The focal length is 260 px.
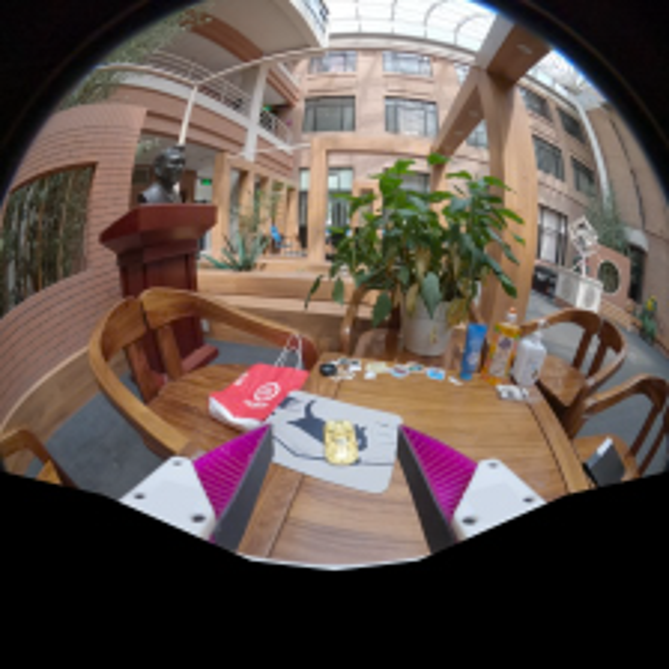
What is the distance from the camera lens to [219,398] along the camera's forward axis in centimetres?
69.6

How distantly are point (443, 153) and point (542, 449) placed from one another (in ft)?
14.802

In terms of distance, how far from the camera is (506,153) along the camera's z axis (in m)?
1.107

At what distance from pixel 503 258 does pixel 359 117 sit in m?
6.543

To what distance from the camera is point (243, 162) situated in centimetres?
467.0

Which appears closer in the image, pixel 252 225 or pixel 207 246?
pixel 252 225

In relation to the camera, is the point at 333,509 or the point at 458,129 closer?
the point at 333,509

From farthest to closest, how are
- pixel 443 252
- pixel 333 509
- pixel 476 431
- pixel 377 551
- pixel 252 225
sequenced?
1. pixel 252 225
2. pixel 443 252
3. pixel 476 431
4. pixel 333 509
5. pixel 377 551

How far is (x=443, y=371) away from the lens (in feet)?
2.311

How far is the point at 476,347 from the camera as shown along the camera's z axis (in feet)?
2.063

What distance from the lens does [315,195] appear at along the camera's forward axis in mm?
4257

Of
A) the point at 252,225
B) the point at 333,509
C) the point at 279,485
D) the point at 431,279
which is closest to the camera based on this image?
the point at 333,509

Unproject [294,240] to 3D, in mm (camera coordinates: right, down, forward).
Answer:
(-1089, -2499, 6653)

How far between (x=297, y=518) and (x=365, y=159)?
657.5 centimetres

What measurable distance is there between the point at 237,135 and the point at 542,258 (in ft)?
26.776

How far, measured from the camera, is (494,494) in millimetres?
69

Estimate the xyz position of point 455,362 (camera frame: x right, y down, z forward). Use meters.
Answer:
(0.539, 0.130, 1.078)

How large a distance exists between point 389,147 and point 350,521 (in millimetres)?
4934

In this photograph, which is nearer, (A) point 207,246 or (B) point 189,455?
(B) point 189,455

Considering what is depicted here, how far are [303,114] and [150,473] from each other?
8256 millimetres

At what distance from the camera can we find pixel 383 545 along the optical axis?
0.845 ft

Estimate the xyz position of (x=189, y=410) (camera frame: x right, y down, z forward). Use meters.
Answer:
(-0.474, 0.251, 0.732)

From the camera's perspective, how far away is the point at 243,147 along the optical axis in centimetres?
470.4
